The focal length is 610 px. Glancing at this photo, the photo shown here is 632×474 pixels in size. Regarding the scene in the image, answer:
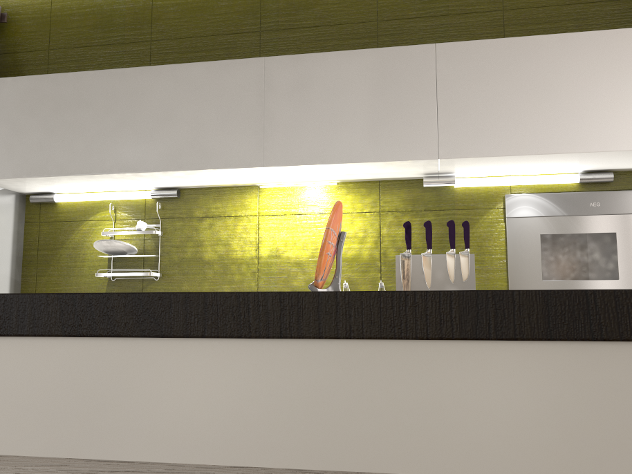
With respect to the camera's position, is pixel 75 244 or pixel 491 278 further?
pixel 75 244

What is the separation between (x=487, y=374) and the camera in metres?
0.65

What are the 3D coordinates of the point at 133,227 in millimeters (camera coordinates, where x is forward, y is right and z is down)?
(2731, -813, -42)

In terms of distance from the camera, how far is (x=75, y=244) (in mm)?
2776

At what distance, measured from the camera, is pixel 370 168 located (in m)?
2.31

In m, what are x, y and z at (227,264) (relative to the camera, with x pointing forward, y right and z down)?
(2.63, -0.38, 0.12)

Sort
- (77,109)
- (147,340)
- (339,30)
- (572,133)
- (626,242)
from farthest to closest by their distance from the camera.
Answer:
(339,30)
(77,109)
(626,242)
(572,133)
(147,340)

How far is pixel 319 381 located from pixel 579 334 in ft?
0.92

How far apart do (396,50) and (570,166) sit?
78cm

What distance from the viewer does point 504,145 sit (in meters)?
2.13

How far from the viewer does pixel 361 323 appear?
0.68 m

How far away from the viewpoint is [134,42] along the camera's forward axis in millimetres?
2835

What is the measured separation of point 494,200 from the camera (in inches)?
96.2

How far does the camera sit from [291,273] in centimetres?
257

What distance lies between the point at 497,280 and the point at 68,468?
1830mm

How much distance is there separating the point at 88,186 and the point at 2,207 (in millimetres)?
401

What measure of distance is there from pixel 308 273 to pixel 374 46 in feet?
3.31

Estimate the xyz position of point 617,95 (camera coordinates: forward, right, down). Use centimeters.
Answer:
(207, 103, -48)

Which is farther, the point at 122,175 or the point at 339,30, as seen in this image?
the point at 339,30

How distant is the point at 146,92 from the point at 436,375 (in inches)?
81.1

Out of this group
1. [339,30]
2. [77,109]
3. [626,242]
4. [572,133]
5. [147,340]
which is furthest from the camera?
[339,30]

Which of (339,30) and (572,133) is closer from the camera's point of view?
(572,133)

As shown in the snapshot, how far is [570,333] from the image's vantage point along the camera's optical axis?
636 mm
